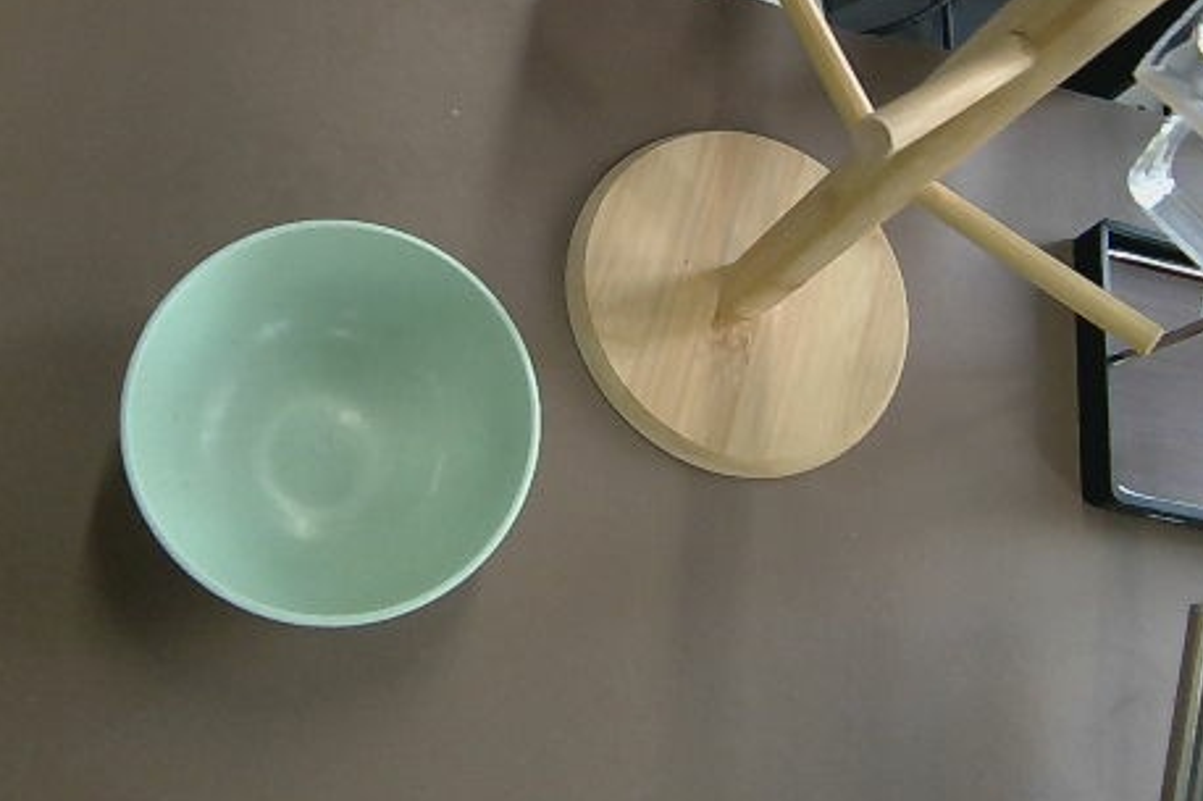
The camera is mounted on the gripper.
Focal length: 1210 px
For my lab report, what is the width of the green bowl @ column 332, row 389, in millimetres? 133 millimetres
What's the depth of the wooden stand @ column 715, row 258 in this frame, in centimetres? 50 centimetres
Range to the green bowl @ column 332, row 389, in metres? 0.44 metres
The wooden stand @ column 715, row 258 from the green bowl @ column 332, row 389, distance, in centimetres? 17 centimetres
